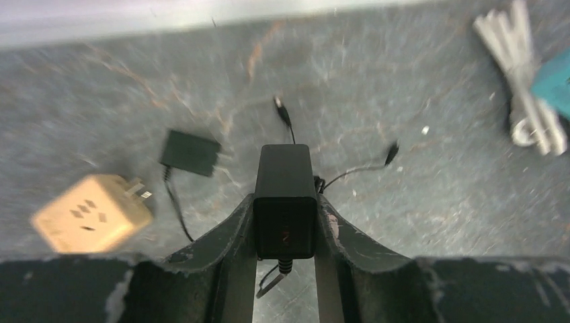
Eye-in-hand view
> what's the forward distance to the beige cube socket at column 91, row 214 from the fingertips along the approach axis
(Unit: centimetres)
3cm
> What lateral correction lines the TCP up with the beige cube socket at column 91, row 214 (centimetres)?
left by 16cm
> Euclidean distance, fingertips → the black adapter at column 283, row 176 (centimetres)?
2cm
